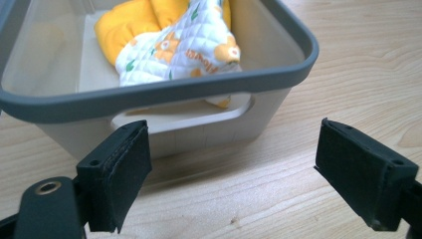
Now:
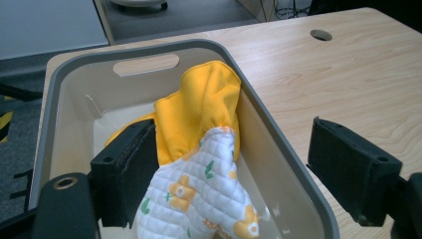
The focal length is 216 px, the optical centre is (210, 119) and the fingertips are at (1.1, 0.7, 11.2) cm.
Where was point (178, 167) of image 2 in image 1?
[165, 31]
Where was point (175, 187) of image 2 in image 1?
[161, 43]
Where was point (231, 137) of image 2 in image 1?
out of view
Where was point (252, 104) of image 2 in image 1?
out of view
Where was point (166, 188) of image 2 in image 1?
[152, 46]
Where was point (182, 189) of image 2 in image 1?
[167, 43]
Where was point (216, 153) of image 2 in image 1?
out of view
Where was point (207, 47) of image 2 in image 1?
out of view
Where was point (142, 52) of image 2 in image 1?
out of view
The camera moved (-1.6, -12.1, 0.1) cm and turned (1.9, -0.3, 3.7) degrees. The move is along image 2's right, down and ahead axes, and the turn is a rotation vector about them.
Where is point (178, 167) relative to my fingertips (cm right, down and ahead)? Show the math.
Same point in image 1: (165, 31)
Lens distortion: small
With the camera's turn undone = (165, 31) rotated by (-1.9, 0.3, -3.7) degrees = (161, 42)
Parallax in y = 42 − 167 = -125 px
Pixels from centre = 42 − 119 = -77 px
Depth = (focal length × move down − pixels from centre × move ahead) / parallax = (216 × (-12.1) − (-77) × 0.1) / (-125) = (-2613.6 − (-7.7)) / (-125) = -2605.9 / (-125) = 20.8 cm
Right of the camera = (x − centre x) × depth / focal length = (178 − 210) × 20.8 / 216 = -3.1 cm
Down from the camera = (y − centre y) × depth / focal length = (167 − 119) × 20.8 / 216 = 4.6 cm
Offset = (right, down, depth) − fingertips = (-3.1, 4.6, 20.8) − (1.1, 0.7, 11.2) = (-4.2, 3.9, 9.6) cm
Is that point where the fingertips would close? no
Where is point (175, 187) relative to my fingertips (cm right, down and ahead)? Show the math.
Same point in image 1: (161, 43)
Lens distortion: small
With the camera's turn undone = (161, 43) rotated by (-1.9, 0.3, -3.7) degrees = (158, 54)
Parallax in y = 54 − 187 = -133 px
Pixels from centre = 54 − 119 = -65 px
Depth = (focal length × move down − pixels from centre × move ahead) / parallax = (216 × (-12.1) − (-65) × 0.1) / (-133) = (-2613.6 − (-6.5)) / (-133) = -2607.1 / (-133) = 19.6 cm
Right of the camera = (x − centre x) × depth / focal length = (175 − 210) × 19.6 / 216 = -3.2 cm
Down from the camera = (y − centre y) × depth / focal length = (187 − 119) × 19.6 / 216 = 6.2 cm
Offset = (right, down, depth) − fingertips = (-3.2, 6.2, 19.6) − (1.1, 0.7, 11.2) = (-4.3, 5.5, 8.4) cm
Is that point where the fingertips would close? no
